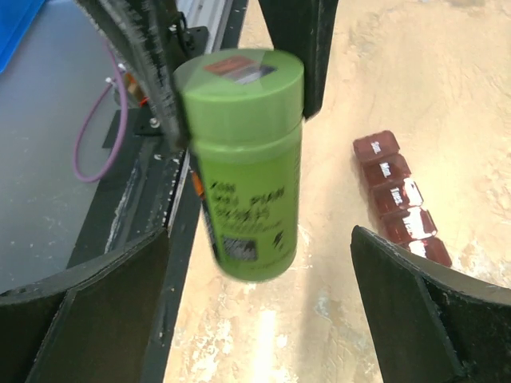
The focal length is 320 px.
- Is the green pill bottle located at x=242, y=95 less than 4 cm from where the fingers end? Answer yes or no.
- no
